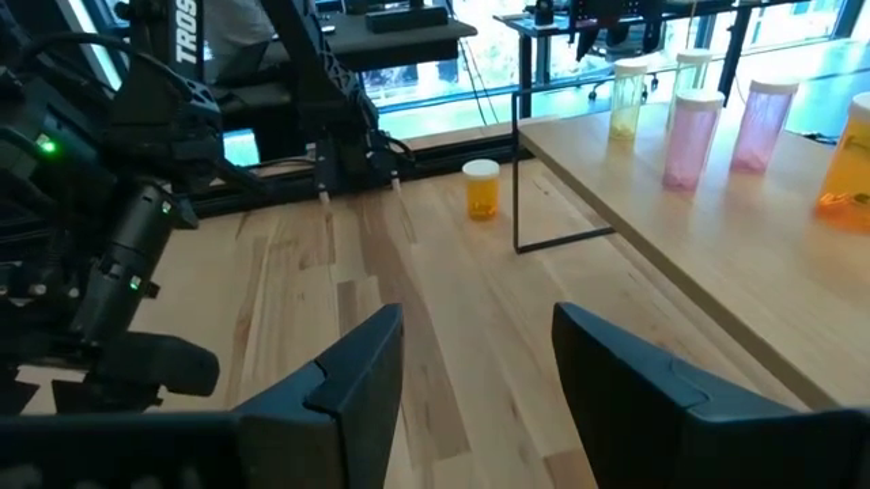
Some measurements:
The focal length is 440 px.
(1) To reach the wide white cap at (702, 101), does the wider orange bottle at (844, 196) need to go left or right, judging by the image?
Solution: Left
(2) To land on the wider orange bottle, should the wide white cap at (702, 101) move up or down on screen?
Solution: Down
